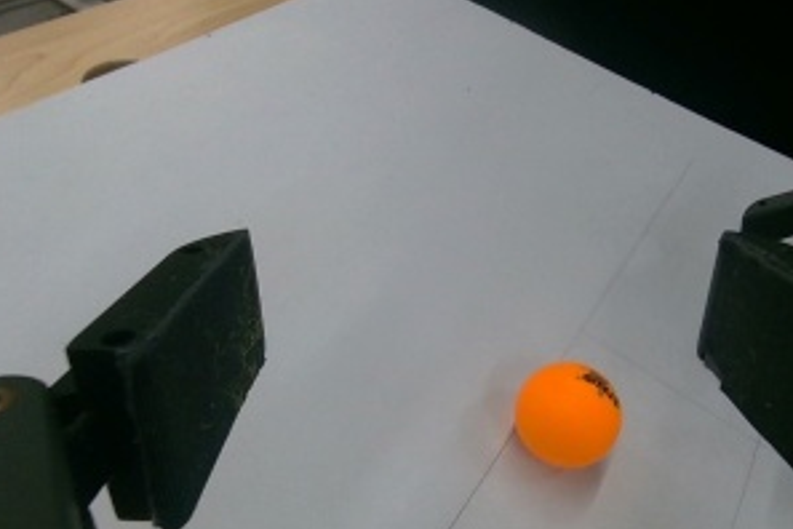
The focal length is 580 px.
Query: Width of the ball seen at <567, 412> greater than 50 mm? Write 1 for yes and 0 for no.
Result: 0
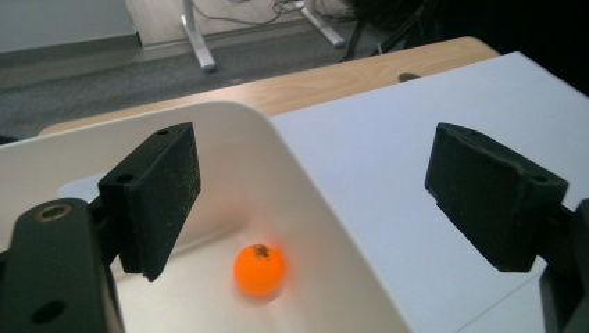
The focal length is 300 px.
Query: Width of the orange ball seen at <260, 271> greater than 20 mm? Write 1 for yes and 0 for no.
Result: 1
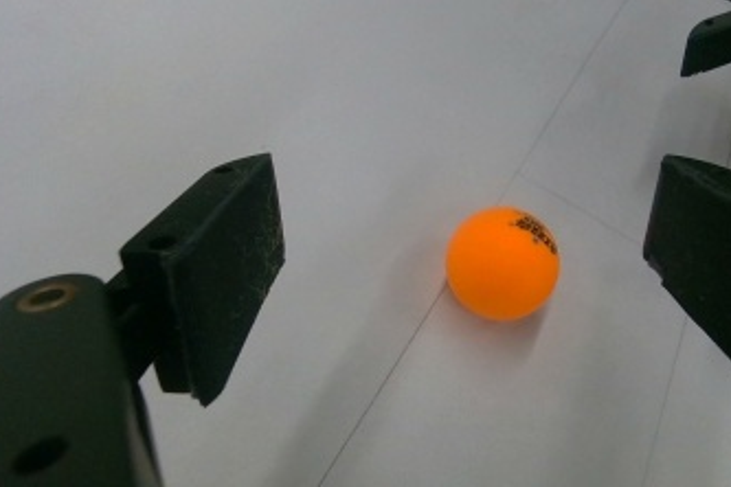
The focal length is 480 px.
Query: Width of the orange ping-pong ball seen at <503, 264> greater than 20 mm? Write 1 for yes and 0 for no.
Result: 1
